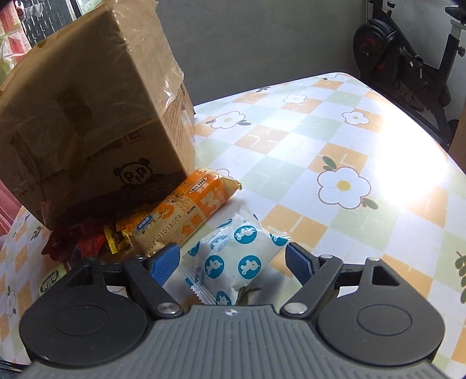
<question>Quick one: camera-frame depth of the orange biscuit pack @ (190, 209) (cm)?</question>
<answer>About 19.5 cm.</answer>
